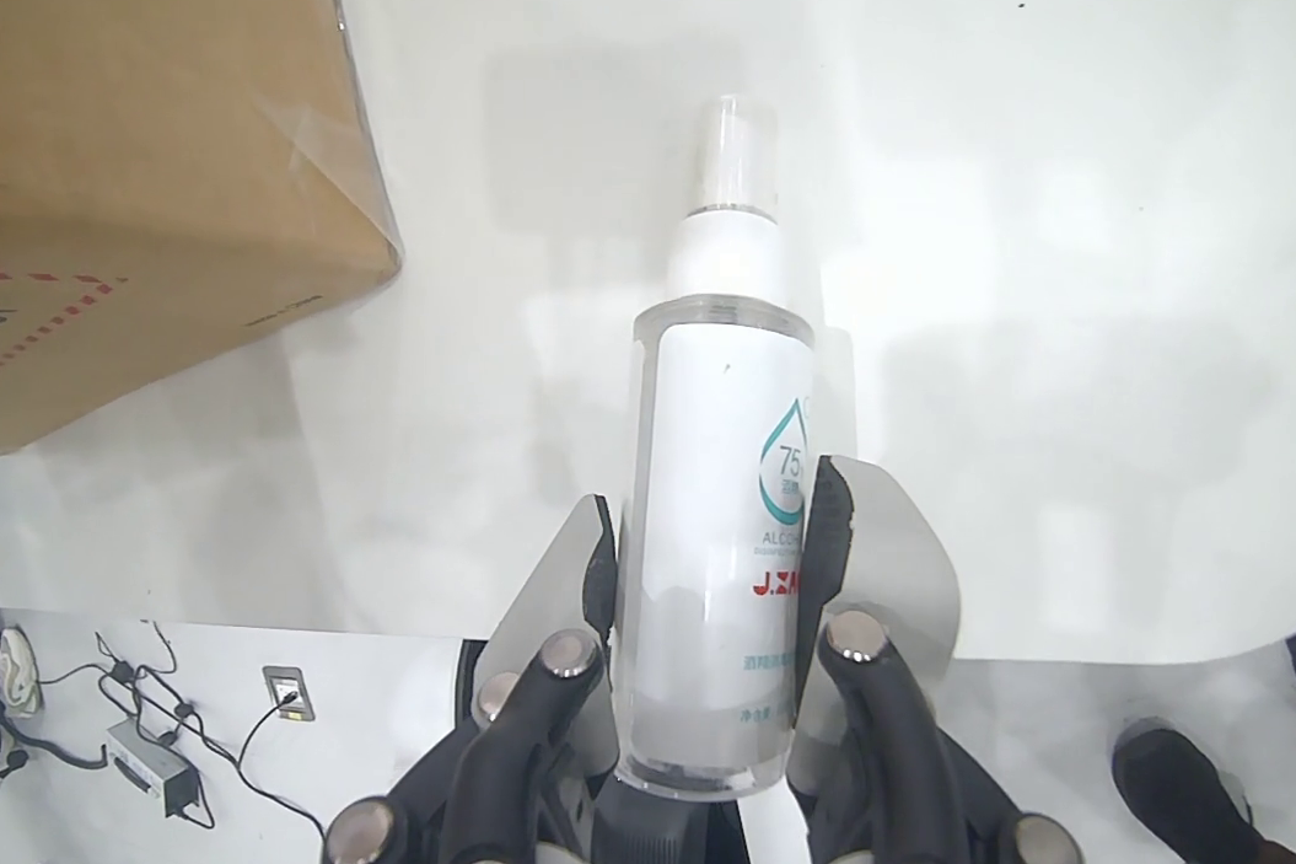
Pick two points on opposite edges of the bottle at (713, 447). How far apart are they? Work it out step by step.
Actual span ≈ 3.3 cm
Opposite edges: (637, 442), (808, 454)
Span in the image = √((808 - 637)² + (454 - 442)²) = 171 px
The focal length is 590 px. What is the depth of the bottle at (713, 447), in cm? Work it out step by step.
Depth = focal length × actual span / span in the image = 590 × 3.3 / 171 = 11.4 cm
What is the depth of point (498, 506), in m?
0.18
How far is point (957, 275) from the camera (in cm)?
12.6
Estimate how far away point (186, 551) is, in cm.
23.6
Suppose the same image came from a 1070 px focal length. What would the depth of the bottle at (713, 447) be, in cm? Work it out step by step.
Depth = focal length × actual span / span in the image = 1070 × 3.3 / 171 = 20.6 cm
